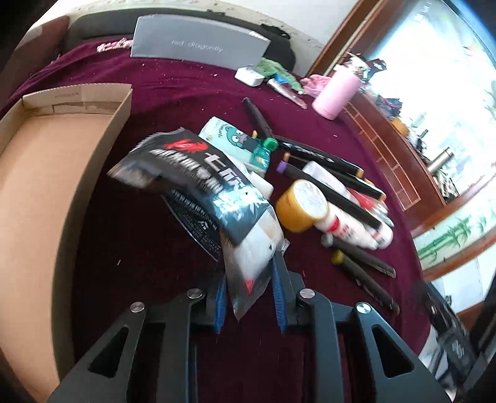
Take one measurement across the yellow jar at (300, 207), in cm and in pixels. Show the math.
True size ≈ 4.1 cm
Edge pixels: (288, 188), (313, 226)
Apparent size = √((313 − 288)² + (226 − 188)²) = 45 px
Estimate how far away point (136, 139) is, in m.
0.158
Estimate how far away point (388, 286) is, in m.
0.197
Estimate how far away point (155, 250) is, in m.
0.120
